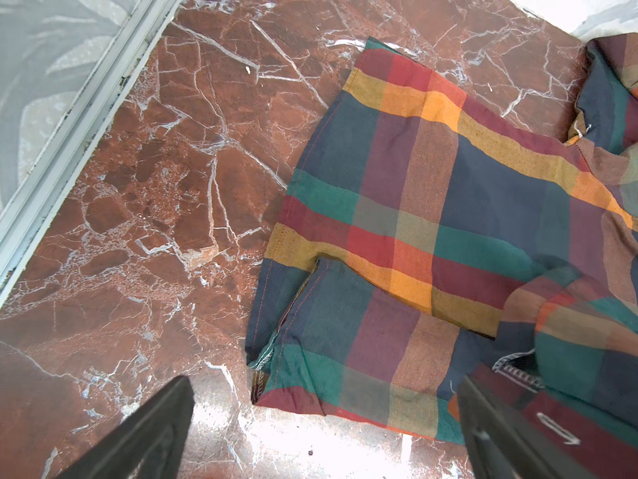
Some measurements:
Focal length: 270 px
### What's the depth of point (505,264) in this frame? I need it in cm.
29.6 cm

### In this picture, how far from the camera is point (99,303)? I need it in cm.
24.9 cm

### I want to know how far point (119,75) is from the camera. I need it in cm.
29.9 cm

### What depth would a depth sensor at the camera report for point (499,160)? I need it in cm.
34.0 cm

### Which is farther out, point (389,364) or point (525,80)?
Point (525,80)

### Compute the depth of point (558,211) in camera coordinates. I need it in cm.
34.1 cm

